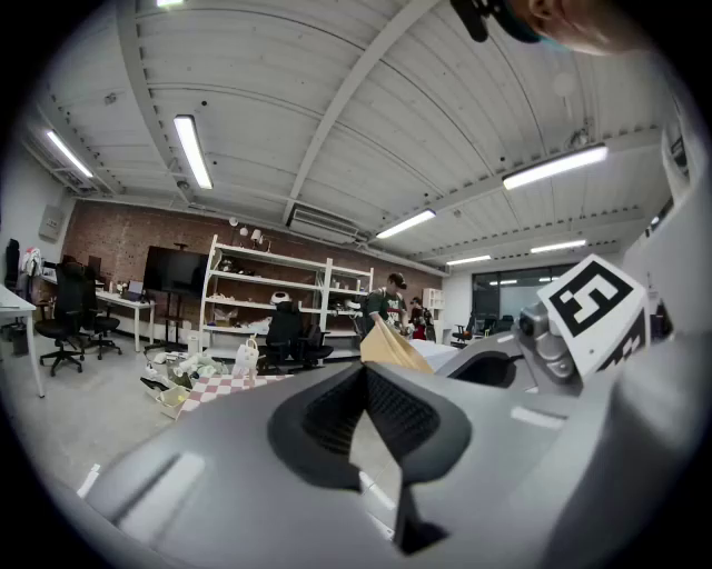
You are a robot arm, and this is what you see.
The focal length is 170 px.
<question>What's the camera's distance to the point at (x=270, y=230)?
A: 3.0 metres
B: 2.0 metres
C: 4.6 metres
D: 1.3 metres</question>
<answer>A</answer>
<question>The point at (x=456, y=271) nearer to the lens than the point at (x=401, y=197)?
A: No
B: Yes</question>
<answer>A</answer>
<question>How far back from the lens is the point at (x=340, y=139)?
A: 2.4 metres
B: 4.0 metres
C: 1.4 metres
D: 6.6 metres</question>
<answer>C</answer>
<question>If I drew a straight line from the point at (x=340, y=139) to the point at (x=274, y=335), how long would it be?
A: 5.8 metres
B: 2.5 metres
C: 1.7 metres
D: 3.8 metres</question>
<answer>B</answer>
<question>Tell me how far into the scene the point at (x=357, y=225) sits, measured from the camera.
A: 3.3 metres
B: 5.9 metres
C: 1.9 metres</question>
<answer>A</answer>
